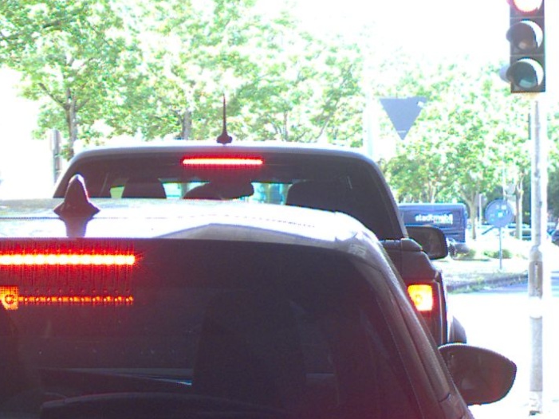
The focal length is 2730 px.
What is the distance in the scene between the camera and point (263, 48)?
78.9 metres

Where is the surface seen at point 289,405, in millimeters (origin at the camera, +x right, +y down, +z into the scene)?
(18, 324, 4537)

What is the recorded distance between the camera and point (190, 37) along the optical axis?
65.5m

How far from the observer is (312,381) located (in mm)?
4602

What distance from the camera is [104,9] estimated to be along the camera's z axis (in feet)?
198

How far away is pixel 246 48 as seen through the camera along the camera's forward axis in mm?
76703

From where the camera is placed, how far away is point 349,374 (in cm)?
469

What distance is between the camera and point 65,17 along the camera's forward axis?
60.2 meters

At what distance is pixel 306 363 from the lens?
185 inches

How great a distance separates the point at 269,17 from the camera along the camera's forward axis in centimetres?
7820
